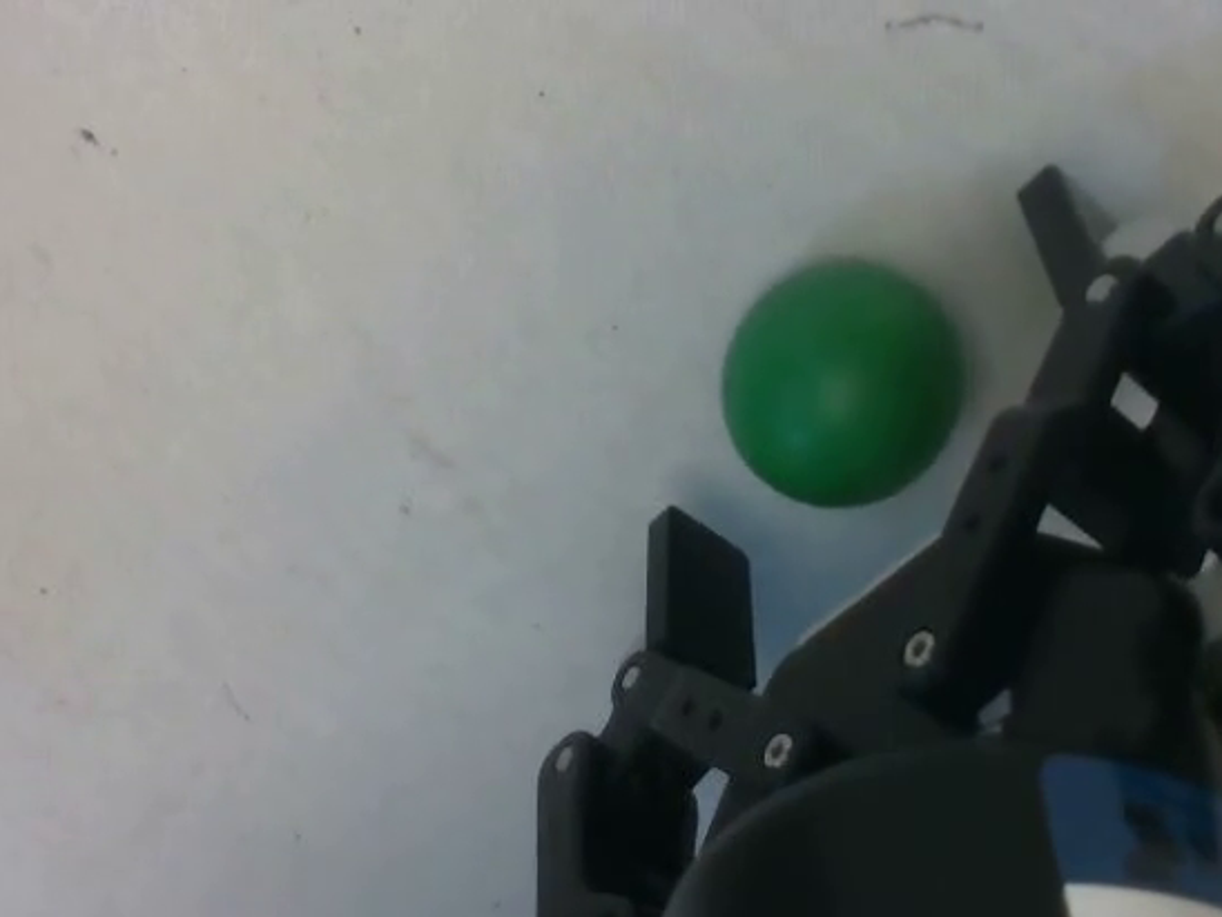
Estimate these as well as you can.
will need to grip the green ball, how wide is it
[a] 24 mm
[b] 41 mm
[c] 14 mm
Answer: b
